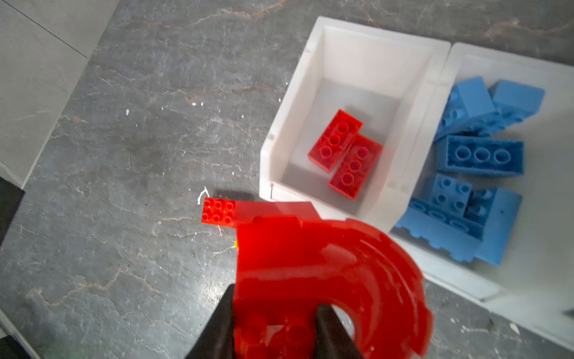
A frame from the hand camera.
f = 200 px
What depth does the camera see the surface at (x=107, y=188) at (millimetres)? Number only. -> 330
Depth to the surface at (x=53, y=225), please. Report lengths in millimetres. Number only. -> 346
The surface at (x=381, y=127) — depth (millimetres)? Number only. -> 243
